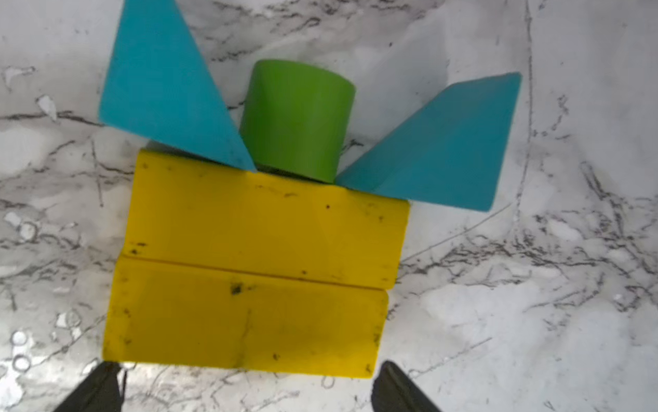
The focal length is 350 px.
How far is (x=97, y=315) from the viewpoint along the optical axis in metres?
0.10

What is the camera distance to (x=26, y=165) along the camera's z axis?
8.7cm

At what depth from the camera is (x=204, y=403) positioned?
12.2cm

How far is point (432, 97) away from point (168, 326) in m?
0.12

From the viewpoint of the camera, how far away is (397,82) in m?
0.14

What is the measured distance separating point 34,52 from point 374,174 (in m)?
0.11

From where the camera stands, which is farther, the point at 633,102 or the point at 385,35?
the point at 633,102

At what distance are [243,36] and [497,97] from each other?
0.08 metres

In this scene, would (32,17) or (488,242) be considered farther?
(488,242)

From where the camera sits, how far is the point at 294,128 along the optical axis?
10.5 centimetres

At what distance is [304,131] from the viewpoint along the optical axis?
10.6 cm

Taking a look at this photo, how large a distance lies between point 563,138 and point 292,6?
0.13 m

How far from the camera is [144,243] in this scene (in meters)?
0.09

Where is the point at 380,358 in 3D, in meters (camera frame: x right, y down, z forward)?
(0.018, 0.056, 0.150)

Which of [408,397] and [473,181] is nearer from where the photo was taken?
[408,397]

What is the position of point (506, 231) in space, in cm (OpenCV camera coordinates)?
(7.0, 0.9, 16.7)

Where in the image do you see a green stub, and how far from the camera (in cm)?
[295, 123], 10.5 cm

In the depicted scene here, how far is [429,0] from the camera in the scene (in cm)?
13.6
